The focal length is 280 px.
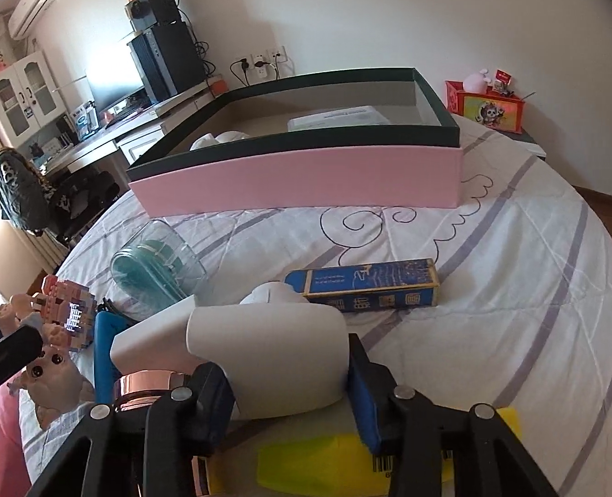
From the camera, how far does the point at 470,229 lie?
0.156 meters

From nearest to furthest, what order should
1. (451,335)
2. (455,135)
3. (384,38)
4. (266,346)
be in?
(266,346), (451,335), (455,135), (384,38)

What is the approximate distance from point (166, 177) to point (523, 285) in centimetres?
26.9

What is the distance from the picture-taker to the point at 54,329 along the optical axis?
4.32 inches

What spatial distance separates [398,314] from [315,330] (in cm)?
5.6

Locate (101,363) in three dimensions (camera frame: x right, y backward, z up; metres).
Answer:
(-0.100, -0.102, -0.054)

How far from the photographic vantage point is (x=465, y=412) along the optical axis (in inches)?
2.63

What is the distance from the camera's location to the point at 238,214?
22.0 cm

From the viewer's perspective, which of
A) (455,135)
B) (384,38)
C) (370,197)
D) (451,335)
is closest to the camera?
(451,335)

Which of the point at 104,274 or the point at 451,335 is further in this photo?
the point at 104,274

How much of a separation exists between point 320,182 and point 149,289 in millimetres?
131

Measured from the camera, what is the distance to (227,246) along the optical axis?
193 mm

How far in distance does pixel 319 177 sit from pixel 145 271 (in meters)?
0.125

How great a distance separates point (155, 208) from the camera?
246 millimetres

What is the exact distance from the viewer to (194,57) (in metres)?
1.067

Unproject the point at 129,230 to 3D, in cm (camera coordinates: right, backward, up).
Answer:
(-17.7, -24.5, 2.1)

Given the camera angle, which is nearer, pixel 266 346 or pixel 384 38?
pixel 266 346

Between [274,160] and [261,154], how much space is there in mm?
10

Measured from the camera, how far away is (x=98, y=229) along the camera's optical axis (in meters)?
0.270

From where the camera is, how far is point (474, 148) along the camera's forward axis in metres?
0.226

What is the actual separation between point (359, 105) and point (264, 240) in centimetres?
27.1

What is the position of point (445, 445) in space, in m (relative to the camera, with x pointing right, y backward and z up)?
(0.042, -0.060, -0.056)

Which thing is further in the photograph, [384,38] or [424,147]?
[384,38]
